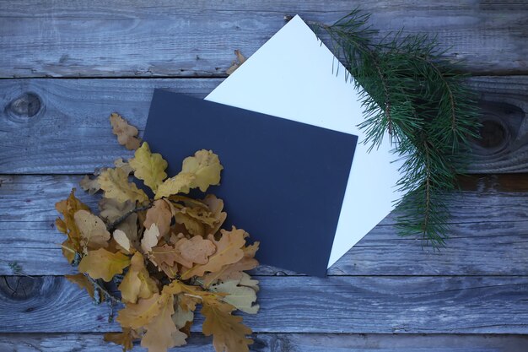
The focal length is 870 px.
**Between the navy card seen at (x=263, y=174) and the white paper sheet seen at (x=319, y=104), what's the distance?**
0.13 m

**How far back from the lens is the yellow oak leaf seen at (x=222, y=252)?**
1.16 m

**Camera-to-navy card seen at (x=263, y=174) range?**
1.22 m

